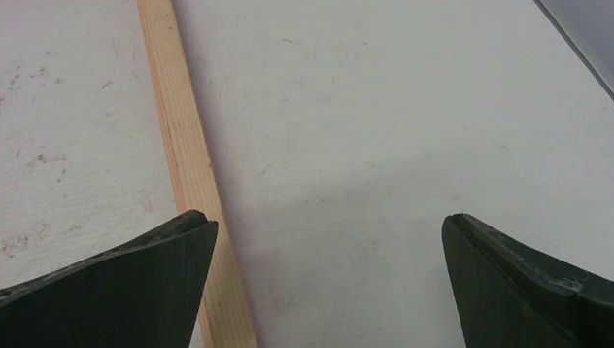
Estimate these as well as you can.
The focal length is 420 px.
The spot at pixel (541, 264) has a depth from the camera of 4 in.
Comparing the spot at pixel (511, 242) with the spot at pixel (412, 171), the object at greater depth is the spot at pixel (412, 171).
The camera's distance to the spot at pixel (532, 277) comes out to 3 in.
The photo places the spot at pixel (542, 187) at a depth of 8 in.
